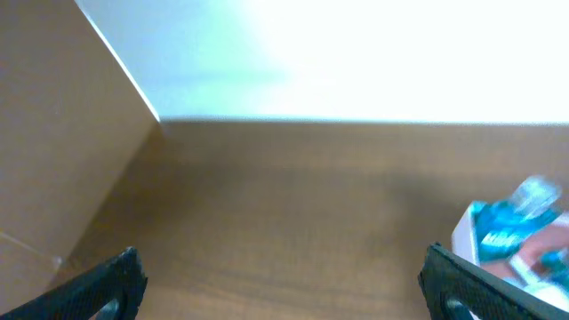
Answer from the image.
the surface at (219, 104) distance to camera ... 72.7 cm
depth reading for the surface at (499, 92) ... 54.8 cm
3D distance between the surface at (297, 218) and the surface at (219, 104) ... 36.6 cm
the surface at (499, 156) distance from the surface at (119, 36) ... 80.9 cm
